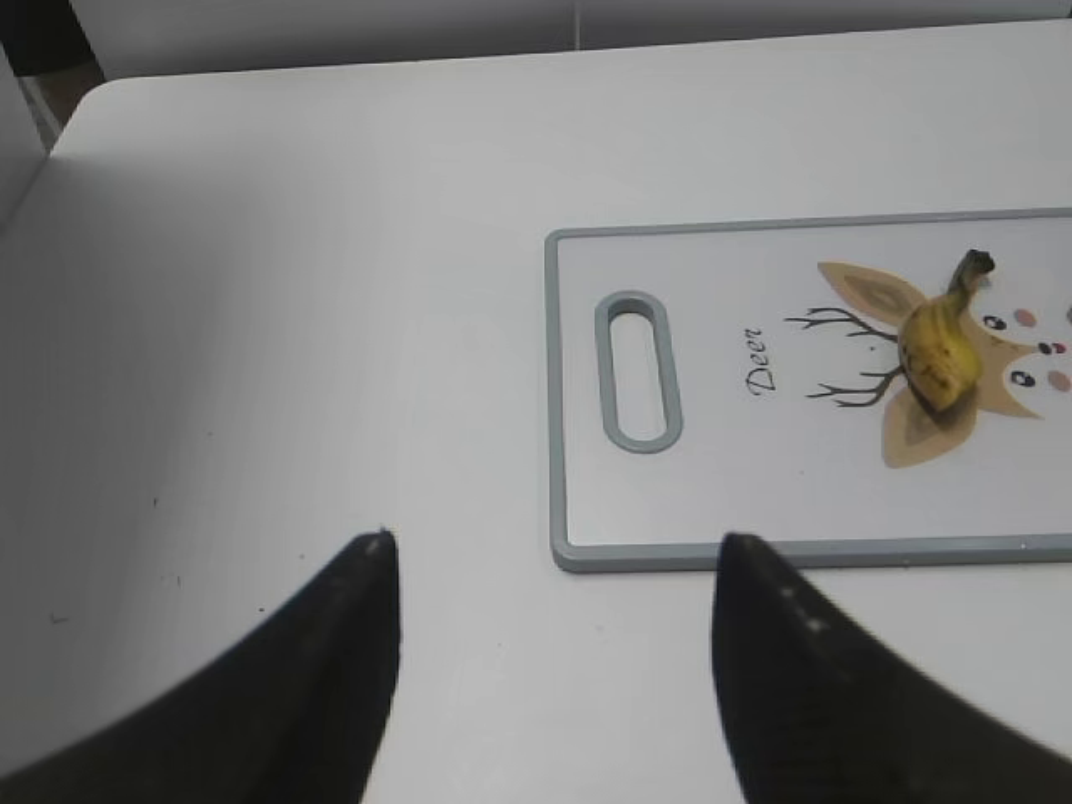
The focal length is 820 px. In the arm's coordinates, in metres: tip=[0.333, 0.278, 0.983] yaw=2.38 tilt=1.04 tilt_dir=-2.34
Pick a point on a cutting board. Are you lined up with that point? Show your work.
Cutting board: pixel (570, 402)
Going straight down, the gripper lands: below the picture
Gap right in the picture: about 0.013 m
Gap up in the picture: about 0.210 m
Picture right, in the arm's axes = (cos(yaw), sin(yaw)) = (cos(2.38), sin(2.38)) = (-0.724, 0.690)
Picture up, in the arm's axes = (-sin(yaw), cos(yaw)) = (-0.690, -0.724)
Move = gap right * picture right + gap up * picture up = 0.013 * (-0.724, 0.690) + 0.210 * (-0.690, -0.724) = (-0.154, -0.143) m
New position = tip + move = (0.333, 0.278) + (-0.154, -0.143) = (0.179, 0.135) m
Length of the move = sqrt((-0.154)^2 + (-0.143)^2) = 0.210 m
Lined up (within 0.02 m)? 0.210 >= 0.02, so no
